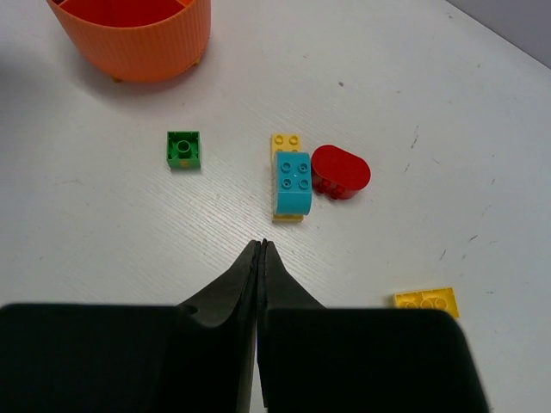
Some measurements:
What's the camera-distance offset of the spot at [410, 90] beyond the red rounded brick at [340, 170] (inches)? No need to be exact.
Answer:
3 in
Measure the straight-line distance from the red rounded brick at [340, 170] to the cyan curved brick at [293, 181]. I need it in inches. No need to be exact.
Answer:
2 in
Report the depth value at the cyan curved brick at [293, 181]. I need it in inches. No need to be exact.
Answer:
12 in
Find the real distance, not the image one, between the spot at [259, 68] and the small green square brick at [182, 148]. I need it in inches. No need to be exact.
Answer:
5 in
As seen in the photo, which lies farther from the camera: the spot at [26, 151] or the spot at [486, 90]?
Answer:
the spot at [486, 90]
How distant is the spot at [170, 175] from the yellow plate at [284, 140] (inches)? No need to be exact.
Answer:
5 in
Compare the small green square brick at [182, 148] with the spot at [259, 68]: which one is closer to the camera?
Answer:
the small green square brick at [182, 148]
